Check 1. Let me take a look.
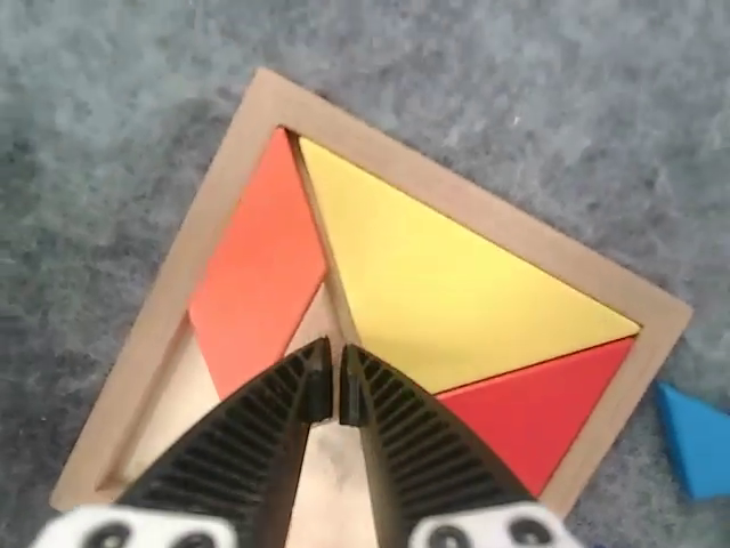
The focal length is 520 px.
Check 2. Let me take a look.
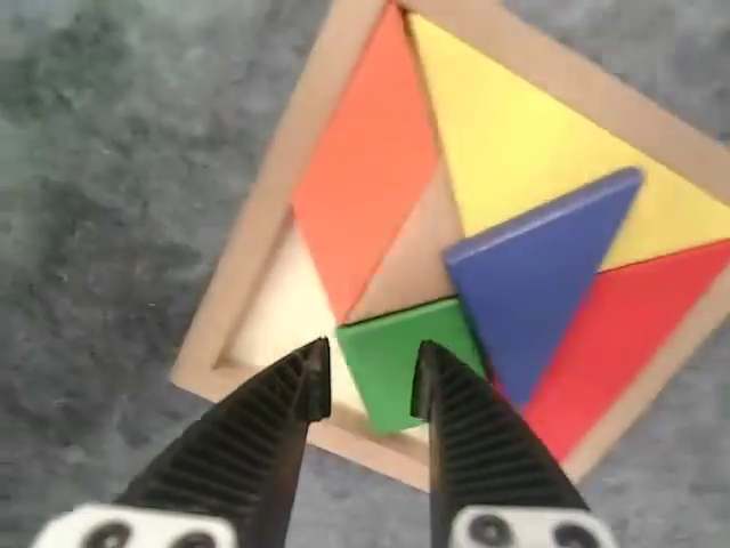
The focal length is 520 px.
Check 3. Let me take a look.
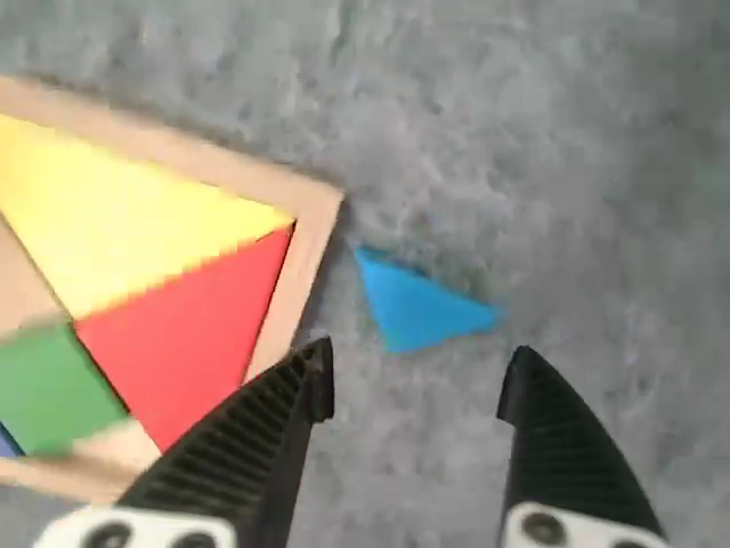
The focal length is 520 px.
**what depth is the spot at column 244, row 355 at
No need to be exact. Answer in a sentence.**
The image puts the spot at column 244, row 355 at a depth of 15 centimetres.

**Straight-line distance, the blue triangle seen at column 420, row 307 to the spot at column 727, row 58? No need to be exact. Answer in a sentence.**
Between the blue triangle seen at column 420, row 307 and the spot at column 727, row 58, the distance is 11 centimetres.

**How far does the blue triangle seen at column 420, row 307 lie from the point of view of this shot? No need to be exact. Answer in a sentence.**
The blue triangle seen at column 420, row 307 is at a depth of 15 centimetres.

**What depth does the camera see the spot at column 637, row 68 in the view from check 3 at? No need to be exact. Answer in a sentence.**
Looking through the camera, the spot at column 637, row 68 in the view from check 3 is about 14 centimetres away.

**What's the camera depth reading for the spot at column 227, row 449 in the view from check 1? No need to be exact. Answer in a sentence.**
The camera depth at the spot at column 227, row 449 in the view from check 1 is 9 centimetres.

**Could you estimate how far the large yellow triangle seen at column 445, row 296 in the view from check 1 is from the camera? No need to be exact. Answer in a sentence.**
The range from the camera to the large yellow triangle seen at column 445, row 296 in the view from check 1 is 12 centimetres.

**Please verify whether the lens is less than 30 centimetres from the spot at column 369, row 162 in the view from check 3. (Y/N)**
Y

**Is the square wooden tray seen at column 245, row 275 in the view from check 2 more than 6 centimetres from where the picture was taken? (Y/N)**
Y

